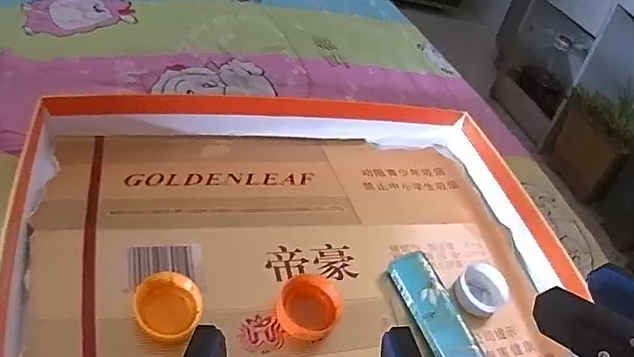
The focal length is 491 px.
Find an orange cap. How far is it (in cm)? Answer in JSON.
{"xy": [309, 308], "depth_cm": 23.0}
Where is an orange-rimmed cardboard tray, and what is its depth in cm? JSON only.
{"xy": [16, 224], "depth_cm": 20.1}
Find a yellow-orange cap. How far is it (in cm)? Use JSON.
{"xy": [168, 306], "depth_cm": 20.9}
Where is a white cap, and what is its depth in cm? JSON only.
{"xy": [483, 288], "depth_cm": 26.4}
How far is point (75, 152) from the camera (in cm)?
27.4
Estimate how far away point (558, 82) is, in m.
1.46
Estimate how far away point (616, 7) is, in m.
1.11
